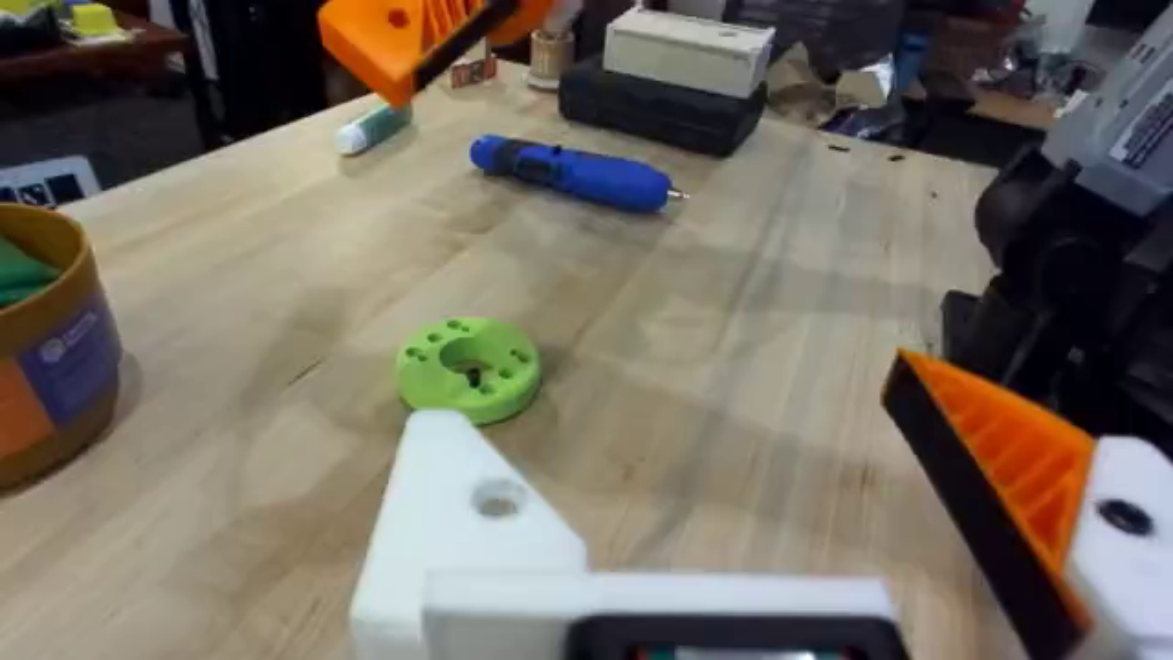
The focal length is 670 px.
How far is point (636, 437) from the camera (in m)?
0.399
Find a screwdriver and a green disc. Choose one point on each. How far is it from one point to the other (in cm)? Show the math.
Screwdriver: pixel (625, 184), depth ≈ 62.3 cm
Green disc: pixel (466, 363), depth ≈ 43.3 cm
Gap across the image ≈ 19.8 cm
Depth gap = 62.3 - 43.3 = 19.0 cm
Total distance = √(gap across the image² + depth gap²) = √(19.8² + 19.0²) = 27.4 cm
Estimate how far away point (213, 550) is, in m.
0.312
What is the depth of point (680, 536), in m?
0.344
